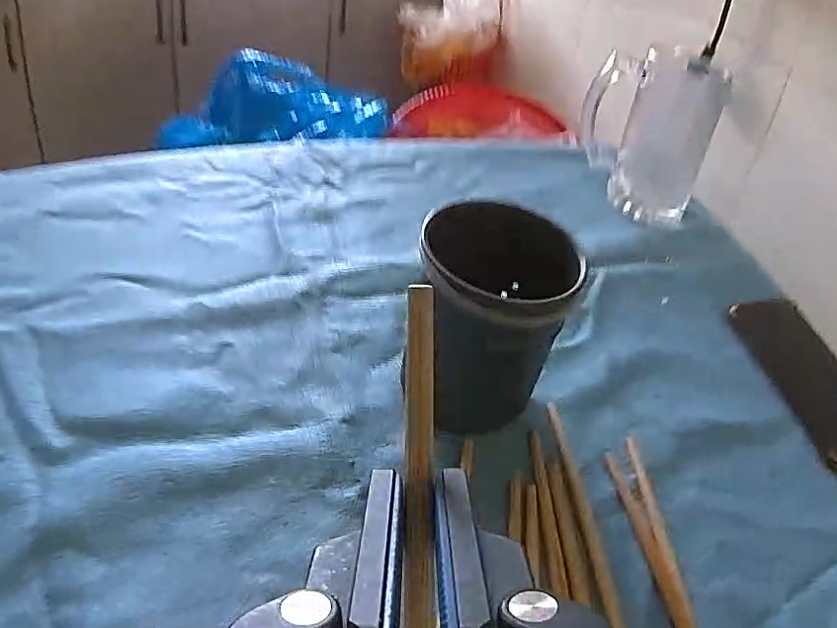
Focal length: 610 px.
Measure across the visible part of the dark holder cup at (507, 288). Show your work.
True size ≈ 11.5 cm
Edge pixels: (499, 202), (519, 416)
Size in pixels = √((519 − 499)² + (416 − 202)²) = 215 px
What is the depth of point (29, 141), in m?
1.228
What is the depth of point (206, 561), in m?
0.254
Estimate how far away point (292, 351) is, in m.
0.357
